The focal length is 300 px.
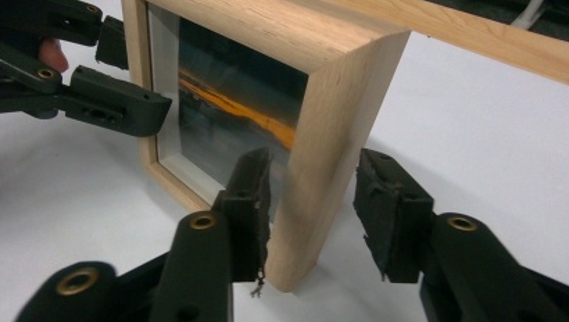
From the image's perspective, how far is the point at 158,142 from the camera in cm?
17.3

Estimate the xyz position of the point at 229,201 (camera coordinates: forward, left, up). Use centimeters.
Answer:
(7.1, 1.3, -1.0)

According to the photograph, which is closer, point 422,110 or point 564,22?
point 422,110

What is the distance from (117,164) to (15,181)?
70 mm

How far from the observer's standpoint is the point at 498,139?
20.1 centimetres

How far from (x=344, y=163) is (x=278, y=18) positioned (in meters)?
0.043

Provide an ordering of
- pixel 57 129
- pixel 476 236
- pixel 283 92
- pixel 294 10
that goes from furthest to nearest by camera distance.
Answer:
pixel 57 129
pixel 283 92
pixel 294 10
pixel 476 236

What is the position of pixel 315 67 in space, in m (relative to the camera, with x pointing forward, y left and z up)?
(0.085, -0.009, 0.026)

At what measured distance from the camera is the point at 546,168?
7.31 inches

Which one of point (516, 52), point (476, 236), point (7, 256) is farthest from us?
point (516, 52)

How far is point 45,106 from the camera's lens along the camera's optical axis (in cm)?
12.3

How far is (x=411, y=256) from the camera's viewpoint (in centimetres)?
7.6

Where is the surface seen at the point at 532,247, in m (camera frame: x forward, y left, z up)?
(0.158, -0.131, -0.046)

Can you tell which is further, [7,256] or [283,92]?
[7,256]

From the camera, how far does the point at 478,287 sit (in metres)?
0.051

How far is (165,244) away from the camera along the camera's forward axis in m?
0.173

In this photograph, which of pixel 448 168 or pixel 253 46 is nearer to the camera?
pixel 253 46

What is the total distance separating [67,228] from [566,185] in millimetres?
302

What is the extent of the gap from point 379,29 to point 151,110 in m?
0.106

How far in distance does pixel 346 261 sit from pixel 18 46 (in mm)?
203

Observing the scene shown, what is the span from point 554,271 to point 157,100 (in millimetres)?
212

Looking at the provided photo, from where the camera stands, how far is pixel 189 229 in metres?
0.065

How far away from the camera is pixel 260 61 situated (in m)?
0.101
